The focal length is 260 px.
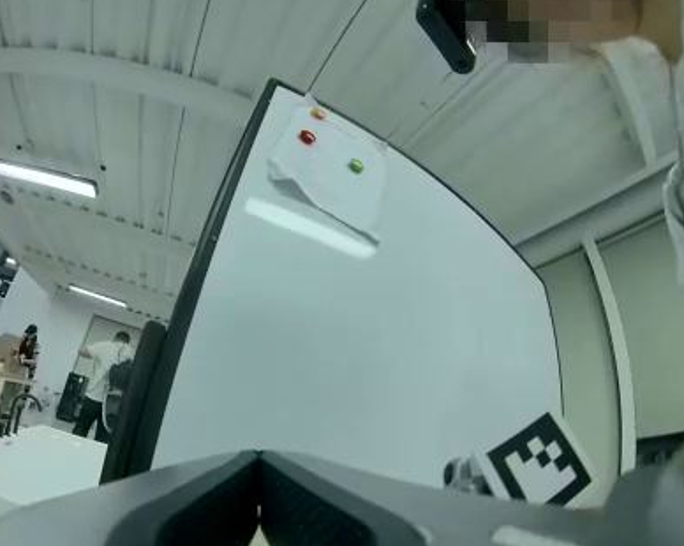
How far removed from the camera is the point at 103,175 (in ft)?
5.885

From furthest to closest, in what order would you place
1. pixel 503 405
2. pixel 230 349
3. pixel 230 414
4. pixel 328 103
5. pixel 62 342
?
1. pixel 62 342
2. pixel 328 103
3. pixel 503 405
4. pixel 230 349
5. pixel 230 414

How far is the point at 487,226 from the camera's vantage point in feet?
2.581

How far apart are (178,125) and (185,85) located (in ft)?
1.245

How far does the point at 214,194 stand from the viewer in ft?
7.025

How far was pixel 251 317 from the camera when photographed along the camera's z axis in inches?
10.14

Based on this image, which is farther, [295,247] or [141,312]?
[141,312]

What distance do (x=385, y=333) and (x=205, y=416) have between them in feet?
0.815

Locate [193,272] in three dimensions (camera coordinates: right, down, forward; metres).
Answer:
(-0.147, -0.005, 0.239)

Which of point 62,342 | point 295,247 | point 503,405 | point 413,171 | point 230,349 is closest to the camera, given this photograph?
point 230,349

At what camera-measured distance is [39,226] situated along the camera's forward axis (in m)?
2.085

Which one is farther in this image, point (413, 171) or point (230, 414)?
point (413, 171)

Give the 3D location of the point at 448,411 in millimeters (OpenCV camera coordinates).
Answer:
(172, 199, 375)

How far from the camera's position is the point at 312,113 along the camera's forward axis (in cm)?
50.2

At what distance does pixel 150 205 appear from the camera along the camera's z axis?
7.132 ft

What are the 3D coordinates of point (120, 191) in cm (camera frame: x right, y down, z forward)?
(-201.6, -90.2, 197.3)

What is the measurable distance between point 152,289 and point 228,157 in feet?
9.564

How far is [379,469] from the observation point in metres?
0.269

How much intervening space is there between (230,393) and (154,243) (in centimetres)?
308.2

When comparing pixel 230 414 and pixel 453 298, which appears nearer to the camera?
pixel 230 414

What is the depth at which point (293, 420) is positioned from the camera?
9.32 inches

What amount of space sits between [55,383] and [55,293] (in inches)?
68.67

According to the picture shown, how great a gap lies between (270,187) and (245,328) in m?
0.202
